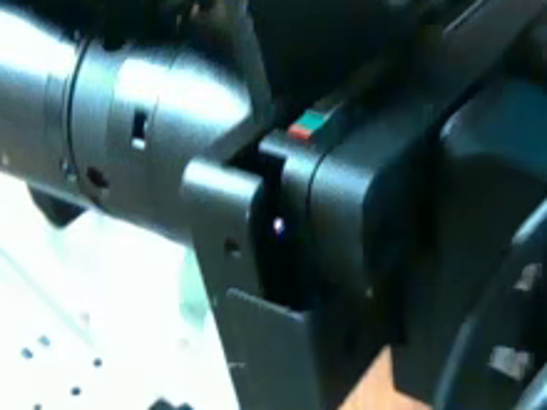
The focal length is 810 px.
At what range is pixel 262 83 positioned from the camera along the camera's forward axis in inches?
5.07

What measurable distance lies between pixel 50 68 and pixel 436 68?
0.086 metres

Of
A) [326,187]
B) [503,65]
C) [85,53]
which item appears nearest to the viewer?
[326,187]

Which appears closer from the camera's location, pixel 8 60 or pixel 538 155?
pixel 538 155

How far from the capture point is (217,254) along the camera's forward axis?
123 millimetres

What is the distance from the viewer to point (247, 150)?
121 mm

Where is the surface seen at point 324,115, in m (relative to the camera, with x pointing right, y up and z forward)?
(0.008, 0.013, 0.124)

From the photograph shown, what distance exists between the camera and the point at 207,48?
165 millimetres

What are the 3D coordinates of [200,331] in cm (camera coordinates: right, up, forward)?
(-9.0, -16.4, 105.7)

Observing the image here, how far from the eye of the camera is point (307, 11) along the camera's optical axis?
0.402ft

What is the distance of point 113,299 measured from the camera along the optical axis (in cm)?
105.7

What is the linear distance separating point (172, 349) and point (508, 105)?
0.984m

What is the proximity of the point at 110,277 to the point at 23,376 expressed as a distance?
0.642 metres

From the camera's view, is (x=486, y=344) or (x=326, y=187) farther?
(x=486, y=344)

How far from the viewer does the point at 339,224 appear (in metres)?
0.112

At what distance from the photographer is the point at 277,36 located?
0.405 feet

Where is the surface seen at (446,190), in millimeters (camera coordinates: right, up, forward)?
(26, 2, 119)

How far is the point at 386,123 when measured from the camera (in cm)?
12.0

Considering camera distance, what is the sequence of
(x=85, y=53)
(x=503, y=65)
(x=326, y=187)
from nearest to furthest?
(x=326, y=187) < (x=503, y=65) < (x=85, y=53)

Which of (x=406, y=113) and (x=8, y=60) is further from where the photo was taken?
(x=8, y=60)

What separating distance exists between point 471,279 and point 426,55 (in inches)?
1.50

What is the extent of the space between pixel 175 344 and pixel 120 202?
36.01 inches

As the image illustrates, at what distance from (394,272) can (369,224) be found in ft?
0.056
